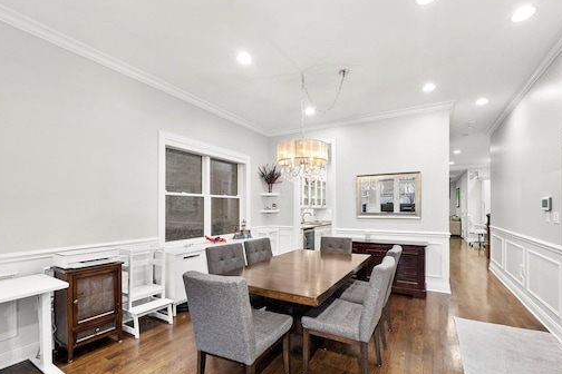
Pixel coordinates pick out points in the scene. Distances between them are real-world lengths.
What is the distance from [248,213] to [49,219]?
280cm

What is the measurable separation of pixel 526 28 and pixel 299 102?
2700 mm

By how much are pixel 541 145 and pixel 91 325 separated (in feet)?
16.9

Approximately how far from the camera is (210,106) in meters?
4.31

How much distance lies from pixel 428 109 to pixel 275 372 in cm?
411

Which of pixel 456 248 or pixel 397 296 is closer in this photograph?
pixel 397 296

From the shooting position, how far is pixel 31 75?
105 inches

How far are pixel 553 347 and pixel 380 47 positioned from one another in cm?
338

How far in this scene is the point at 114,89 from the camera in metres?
3.21

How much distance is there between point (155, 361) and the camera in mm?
2341

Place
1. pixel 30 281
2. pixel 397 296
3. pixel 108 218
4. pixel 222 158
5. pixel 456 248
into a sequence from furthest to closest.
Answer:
pixel 456 248
pixel 222 158
pixel 397 296
pixel 108 218
pixel 30 281

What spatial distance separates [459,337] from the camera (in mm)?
2418

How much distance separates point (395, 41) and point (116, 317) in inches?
152

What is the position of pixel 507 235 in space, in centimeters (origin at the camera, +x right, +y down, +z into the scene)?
(381, 81, 396)

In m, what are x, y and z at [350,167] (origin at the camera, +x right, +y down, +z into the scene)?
(1.29, -0.34, 4.67)

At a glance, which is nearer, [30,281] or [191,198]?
[30,281]

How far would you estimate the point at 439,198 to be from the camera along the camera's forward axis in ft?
12.6

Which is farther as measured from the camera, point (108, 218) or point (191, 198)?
point (191, 198)

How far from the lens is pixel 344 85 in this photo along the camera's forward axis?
3.49 metres

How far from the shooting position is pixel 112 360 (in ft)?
7.86

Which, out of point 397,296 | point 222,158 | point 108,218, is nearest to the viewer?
point 108,218

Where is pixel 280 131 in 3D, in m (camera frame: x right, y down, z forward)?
(0.04, -1.11, 5.52)

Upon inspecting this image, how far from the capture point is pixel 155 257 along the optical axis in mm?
3379
